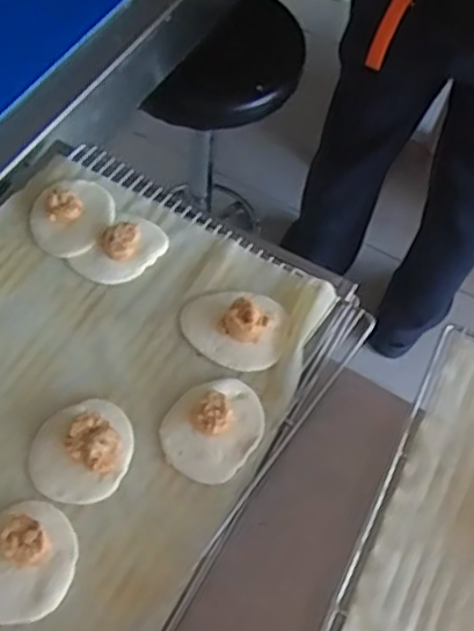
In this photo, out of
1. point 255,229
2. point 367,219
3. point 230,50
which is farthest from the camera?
point 255,229

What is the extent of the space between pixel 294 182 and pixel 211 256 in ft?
3.007

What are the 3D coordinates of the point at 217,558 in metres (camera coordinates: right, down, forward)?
(-0.018, 0.223, 0.658)

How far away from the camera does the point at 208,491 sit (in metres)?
0.660

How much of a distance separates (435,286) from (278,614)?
84.7 cm

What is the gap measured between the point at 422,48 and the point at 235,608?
768 millimetres

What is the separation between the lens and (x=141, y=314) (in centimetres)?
75.2

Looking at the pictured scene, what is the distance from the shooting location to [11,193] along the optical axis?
819 millimetres

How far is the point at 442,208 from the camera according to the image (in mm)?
1332

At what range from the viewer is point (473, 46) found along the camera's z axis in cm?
99.7

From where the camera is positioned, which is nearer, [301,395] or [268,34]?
[301,395]

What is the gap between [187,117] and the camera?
1133 millimetres

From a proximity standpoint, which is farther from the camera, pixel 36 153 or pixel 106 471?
pixel 36 153

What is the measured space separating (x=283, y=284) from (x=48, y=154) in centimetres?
32.3

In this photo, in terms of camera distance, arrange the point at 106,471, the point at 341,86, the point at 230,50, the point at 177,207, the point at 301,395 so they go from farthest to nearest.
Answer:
the point at 341,86 → the point at 230,50 → the point at 177,207 → the point at 301,395 → the point at 106,471

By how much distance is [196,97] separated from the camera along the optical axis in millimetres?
1110

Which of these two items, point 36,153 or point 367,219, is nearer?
point 36,153

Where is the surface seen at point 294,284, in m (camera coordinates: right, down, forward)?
(0.060, -0.033, 0.783)

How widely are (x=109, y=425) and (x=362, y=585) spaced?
10.20 inches

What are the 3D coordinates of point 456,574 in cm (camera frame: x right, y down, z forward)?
(17.8, 21.2, 60.4)

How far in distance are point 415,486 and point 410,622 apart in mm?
112

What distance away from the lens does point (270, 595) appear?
710 mm

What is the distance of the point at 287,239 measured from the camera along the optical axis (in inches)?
68.07
